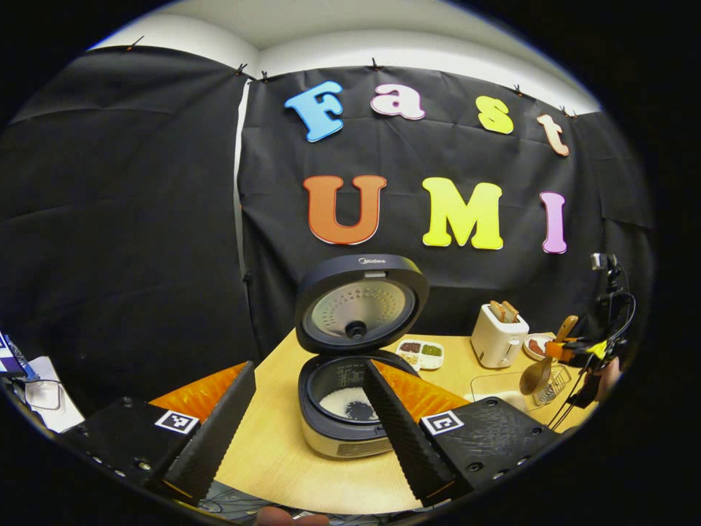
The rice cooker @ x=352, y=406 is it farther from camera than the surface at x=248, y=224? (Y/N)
N
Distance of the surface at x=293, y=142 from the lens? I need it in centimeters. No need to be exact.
Approximately 86cm
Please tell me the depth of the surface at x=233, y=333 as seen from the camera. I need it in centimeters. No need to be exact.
Approximately 91cm
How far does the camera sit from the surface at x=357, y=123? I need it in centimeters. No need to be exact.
Approximately 81cm
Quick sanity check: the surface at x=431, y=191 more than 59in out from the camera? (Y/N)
N
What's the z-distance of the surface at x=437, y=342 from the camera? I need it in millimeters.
Approximately 745mm
